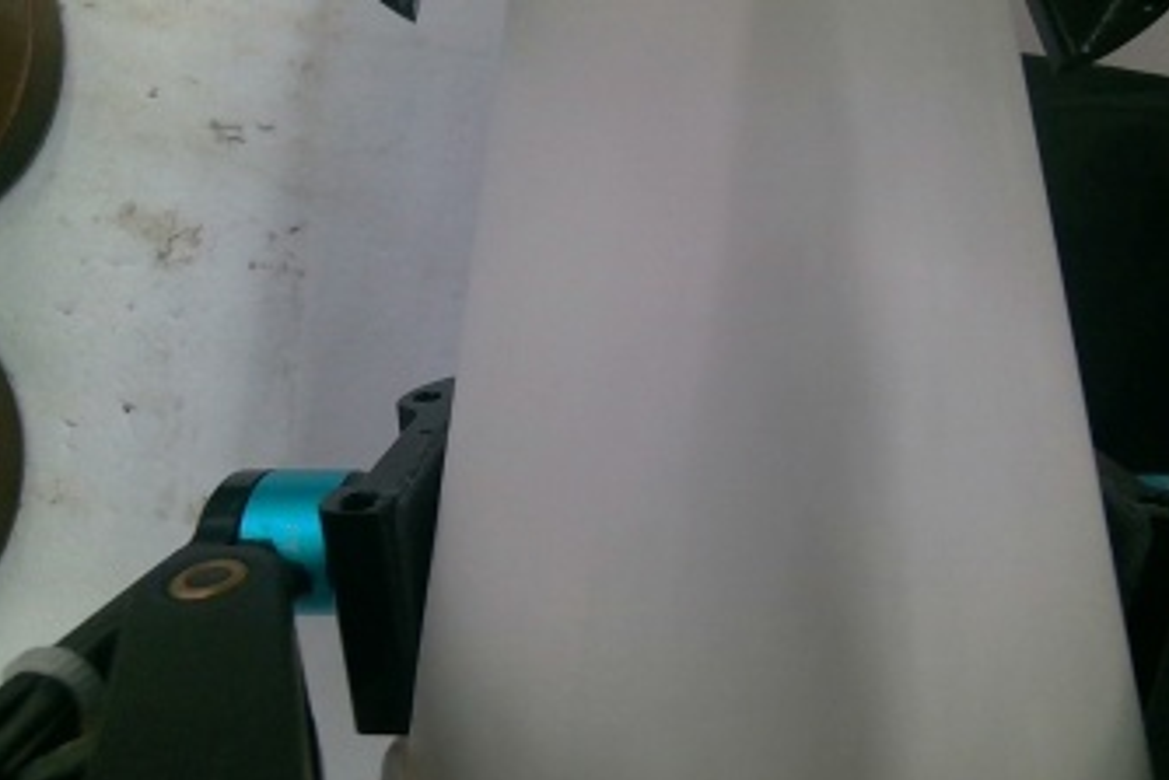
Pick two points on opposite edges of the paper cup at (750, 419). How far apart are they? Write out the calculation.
Actual size ≈ 5.8 cm
Edge pixels: (453, 419), (1083, 419)
Apparent size = 1083 − 453 = 630 px
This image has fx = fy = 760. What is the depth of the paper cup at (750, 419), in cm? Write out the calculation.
Depth = focal length × actual size ÷ apparent size = 760 × 5.8 ÷ 630 = 7.0 cm
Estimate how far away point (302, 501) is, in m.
0.083
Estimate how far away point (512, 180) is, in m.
0.073
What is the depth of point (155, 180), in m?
0.190
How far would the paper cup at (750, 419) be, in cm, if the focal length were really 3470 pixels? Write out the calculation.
Depth = focal length × actual size ÷ apparent size = 3470 × 5.8 ÷ 630 = 31.9 cm
